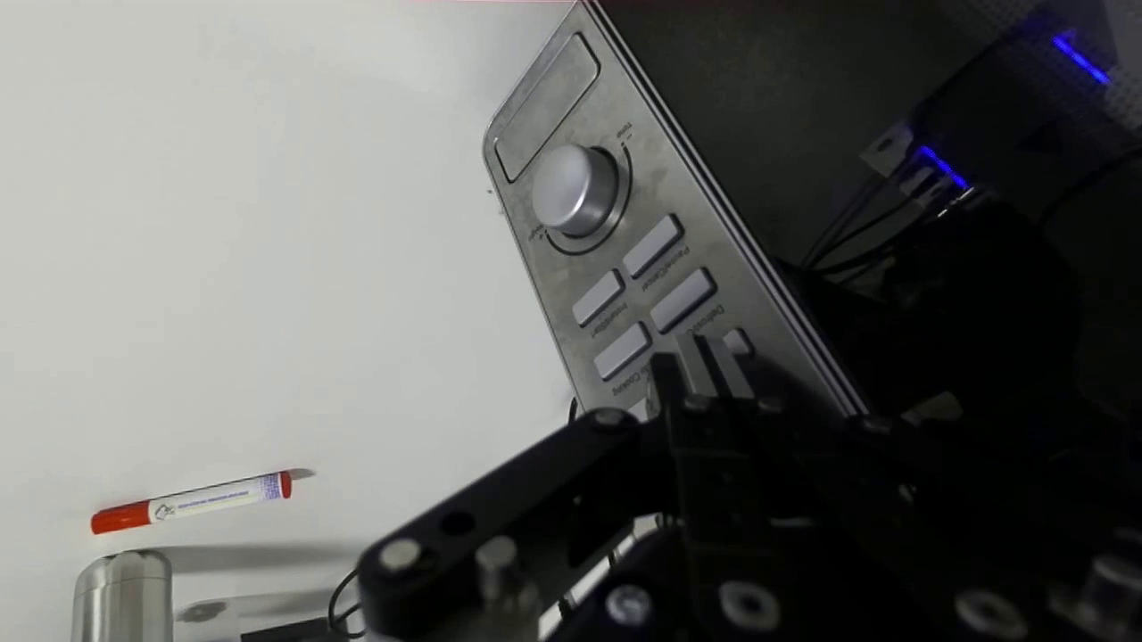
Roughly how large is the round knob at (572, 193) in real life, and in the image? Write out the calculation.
Real span ≈ 3.0 cm
Edges: (561, 233), (586, 147)
Span in pixels = √((586 − 561)² + (233 − 147)²) = 90 px
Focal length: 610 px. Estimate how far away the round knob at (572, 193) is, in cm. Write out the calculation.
Depth = focal length × real span ÷ span in pixels = 610 × 3.0 ÷ 90 = 20.3 cm
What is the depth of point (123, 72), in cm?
21.9
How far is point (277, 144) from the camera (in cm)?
26.1
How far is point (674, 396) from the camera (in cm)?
13.6
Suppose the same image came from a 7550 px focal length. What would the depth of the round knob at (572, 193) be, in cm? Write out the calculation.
Depth = focal length × real span ÷ span in pixels = 7550 × 3.0 ÷ 90 = 251.7 cm
